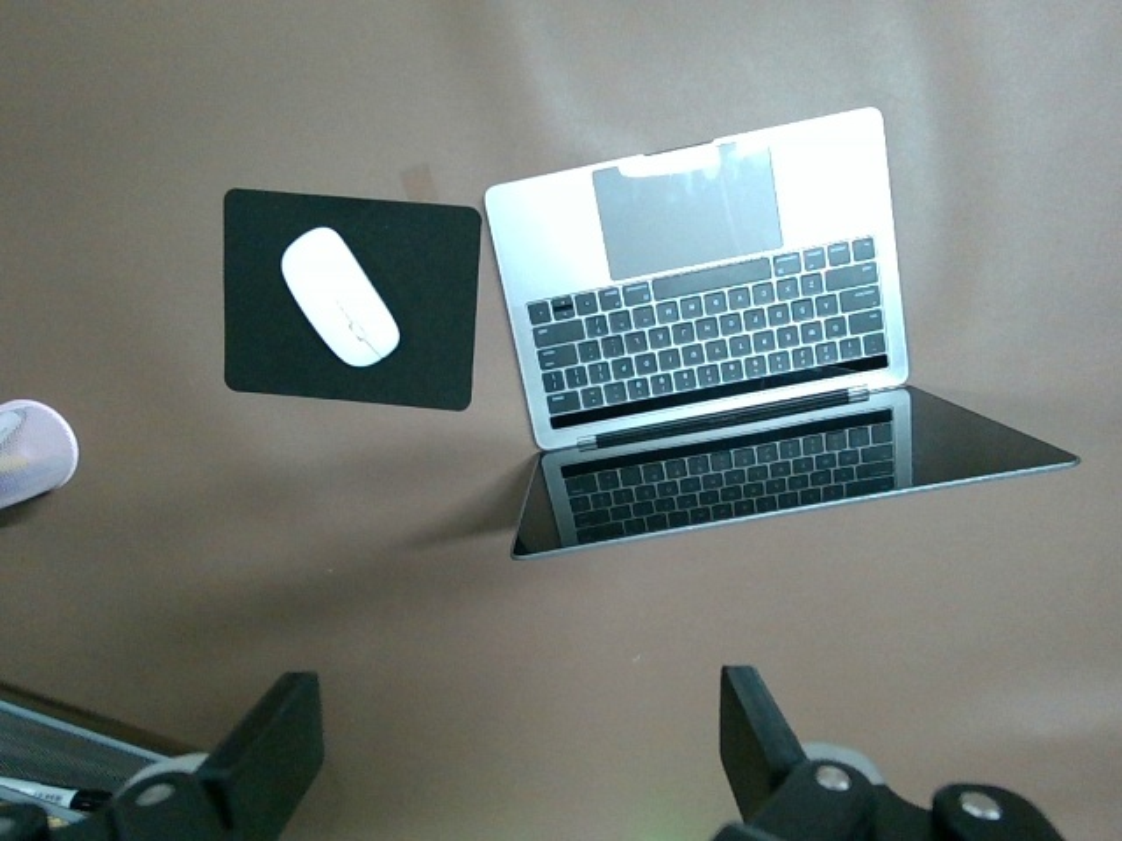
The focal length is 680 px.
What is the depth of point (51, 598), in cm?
60.6
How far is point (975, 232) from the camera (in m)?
0.52
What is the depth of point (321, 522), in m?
0.58
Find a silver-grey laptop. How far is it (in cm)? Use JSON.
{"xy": [710, 284], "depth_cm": 52.8}
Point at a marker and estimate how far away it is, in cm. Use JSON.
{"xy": [72, 798], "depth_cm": 58.3}
